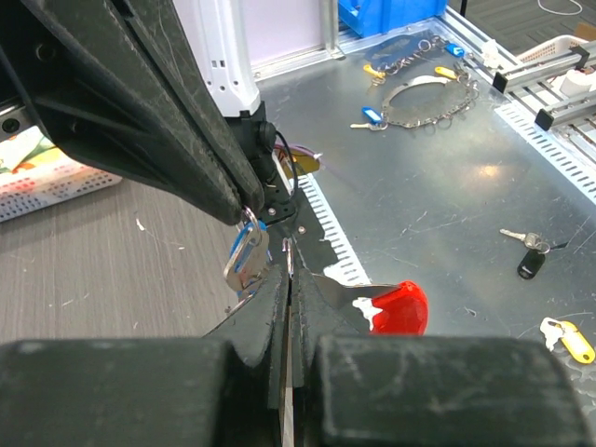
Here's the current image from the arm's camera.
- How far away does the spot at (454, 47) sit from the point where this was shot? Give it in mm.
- Approx. 798 mm.
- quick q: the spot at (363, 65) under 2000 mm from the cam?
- Yes.
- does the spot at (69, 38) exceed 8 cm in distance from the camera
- Yes.
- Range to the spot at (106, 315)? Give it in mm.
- Approx. 534 mm.
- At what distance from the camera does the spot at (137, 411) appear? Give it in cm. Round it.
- Approx. 3 cm.
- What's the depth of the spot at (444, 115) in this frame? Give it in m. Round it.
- Approx. 0.69 m.
